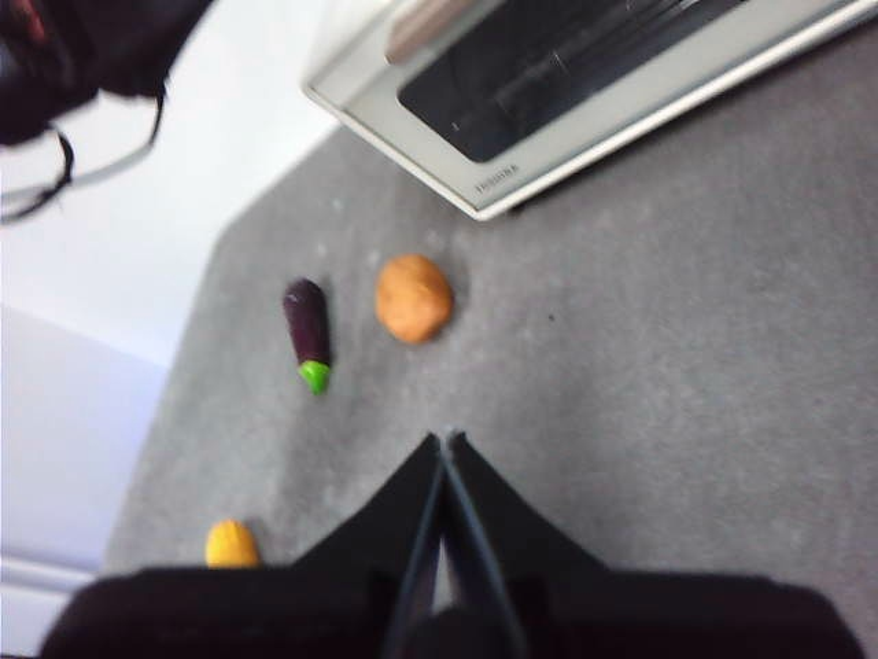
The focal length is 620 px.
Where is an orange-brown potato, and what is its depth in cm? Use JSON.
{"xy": [414, 297], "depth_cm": 49.1}
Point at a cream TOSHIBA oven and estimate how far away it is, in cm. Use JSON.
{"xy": [576, 83], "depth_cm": 38.7}
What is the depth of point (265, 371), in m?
0.738
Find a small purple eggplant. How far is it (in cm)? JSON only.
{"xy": [309, 331], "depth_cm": 64.3}
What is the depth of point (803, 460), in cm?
28.0
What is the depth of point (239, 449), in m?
0.699
